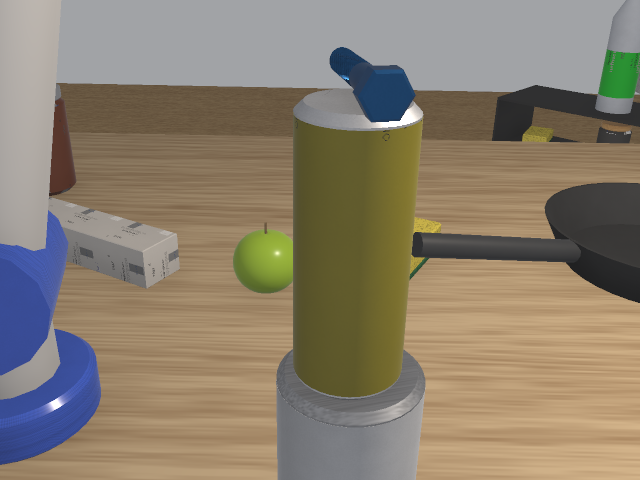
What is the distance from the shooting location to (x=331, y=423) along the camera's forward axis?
29.7 cm

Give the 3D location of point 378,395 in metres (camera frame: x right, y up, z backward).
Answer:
(0.027, -0.073, -0.309)

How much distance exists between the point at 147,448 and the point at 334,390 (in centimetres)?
18.8

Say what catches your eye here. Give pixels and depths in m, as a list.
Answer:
- box [116,244]: 0.613 m
- bolt [375,86]: 0.232 m

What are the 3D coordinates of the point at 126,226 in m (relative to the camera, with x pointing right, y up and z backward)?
(-0.189, 0.013, -0.647)

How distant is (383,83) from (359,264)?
0.249ft

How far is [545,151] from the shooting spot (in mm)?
1020

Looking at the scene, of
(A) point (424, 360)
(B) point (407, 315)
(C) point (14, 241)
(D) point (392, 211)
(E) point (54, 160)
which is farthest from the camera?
(E) point (54, 160)

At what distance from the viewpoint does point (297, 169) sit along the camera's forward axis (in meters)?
0.270

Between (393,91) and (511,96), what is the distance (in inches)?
69.21

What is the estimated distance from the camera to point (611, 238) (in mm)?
725

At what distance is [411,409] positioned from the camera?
307 millimetres

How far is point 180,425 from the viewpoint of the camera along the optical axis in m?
0.449

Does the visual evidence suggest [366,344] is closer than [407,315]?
Yes

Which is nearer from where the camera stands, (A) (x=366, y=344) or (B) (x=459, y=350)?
(A) (x=366, y=344)

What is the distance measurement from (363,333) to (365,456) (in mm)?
62

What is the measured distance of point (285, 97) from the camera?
488.8 centimetres

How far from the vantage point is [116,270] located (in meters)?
0.627
